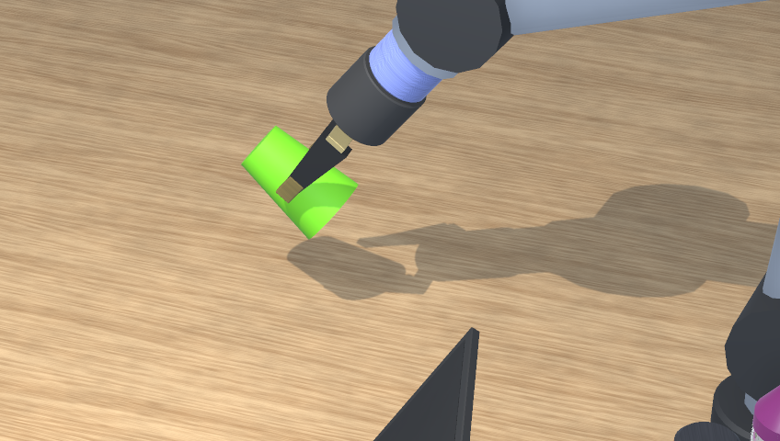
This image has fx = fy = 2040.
The camera's distance to the cup near x=310, y=200 comes out to 1.9 m.
Comparing the surface at x=596, y=152 with the surface at x=694, y=431, the object at greater depth is the surface at x=596, y=152.
In this photo, of the surface at x=393, y=436 and the surface at x=314, y=257, the more distant one is the surface at x=314, y=257.
The straight-line distance between the cup near x=310, y=200 and the surface at x=393, y=436 is 0.3 m.
The surface at x=582, y=118 lies at roughly 2.4 m from the camera.
In camera coordinates, the surface at x=459, y=107 has a depth of 2.4 m.
